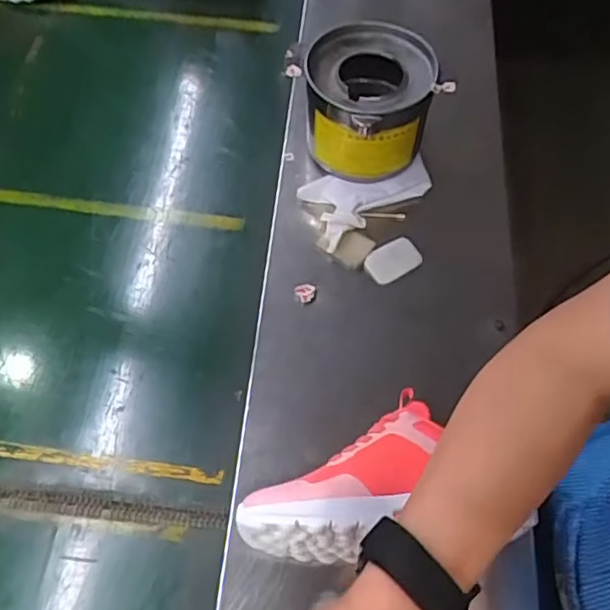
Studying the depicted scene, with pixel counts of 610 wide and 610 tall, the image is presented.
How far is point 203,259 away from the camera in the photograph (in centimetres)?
71.2

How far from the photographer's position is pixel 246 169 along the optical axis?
74.6 cm

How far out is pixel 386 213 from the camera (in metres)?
0.703

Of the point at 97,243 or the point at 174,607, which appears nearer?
the point at 174,607

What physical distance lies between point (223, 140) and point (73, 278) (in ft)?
0.823

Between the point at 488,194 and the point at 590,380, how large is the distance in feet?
1.645

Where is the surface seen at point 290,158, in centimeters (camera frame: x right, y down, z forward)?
(-1.8, -17.5, 73.1)

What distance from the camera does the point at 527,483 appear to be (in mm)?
335

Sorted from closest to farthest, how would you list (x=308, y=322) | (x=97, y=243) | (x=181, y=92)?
(x=308, y=322)
(x=97, y=243)
(x=181, y=92)

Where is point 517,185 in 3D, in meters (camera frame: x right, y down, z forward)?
(0.435, -0.244, 1.259)

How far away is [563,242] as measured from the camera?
4.819 ft

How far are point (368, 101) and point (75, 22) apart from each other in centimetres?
52.1

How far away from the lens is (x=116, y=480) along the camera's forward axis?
58.2 cm

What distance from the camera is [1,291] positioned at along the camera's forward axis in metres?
0.695

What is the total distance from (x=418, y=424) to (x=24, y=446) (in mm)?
378

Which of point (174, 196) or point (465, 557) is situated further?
point (174, 196)

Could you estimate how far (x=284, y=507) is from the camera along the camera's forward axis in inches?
18.01

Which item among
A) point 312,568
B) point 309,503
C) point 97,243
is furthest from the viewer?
point 97,243

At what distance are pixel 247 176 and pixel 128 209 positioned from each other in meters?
0.148

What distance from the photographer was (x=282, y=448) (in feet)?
1.890

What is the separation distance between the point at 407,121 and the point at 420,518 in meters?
0.449

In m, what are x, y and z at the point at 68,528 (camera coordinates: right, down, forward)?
(-0.216, 0.204, 0.561)

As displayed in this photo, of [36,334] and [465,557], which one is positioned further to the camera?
[36,334]
